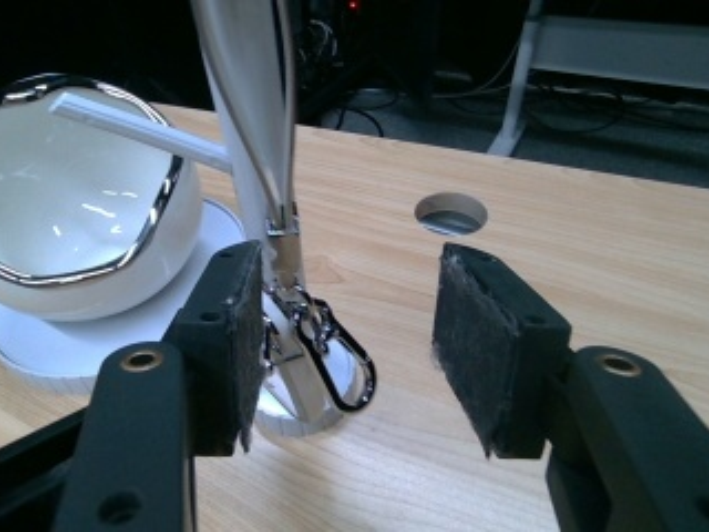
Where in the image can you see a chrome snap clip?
[331,351]

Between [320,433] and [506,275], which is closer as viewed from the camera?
[506,275]

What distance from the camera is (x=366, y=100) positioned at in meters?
1.90

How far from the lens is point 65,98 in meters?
0.13

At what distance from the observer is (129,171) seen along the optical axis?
28.9 centimetres

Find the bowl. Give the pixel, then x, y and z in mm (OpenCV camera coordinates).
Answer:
(52,209), at (-184, -35, 277)

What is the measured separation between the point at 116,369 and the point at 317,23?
1.84 m

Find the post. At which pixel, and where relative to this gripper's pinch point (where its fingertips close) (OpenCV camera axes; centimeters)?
(247,100), offset (-2.7, -4.9, 1.0)

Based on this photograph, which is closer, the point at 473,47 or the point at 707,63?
the point at 707,63

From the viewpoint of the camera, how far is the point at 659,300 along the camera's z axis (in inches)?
11.21

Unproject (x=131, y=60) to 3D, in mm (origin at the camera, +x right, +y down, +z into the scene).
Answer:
(-676, -624, 1402)

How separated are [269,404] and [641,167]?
1.62 m

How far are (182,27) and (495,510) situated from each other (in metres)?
1.73

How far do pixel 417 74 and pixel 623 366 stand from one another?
1607 mm

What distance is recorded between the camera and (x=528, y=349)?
0.08 meters

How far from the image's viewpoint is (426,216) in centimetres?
37.0

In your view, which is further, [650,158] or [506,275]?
[650,158]

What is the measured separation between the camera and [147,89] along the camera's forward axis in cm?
148.7

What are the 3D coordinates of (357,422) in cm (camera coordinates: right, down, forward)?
(0.1, 7.5, 23.3)

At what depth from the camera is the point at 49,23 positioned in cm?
113.5
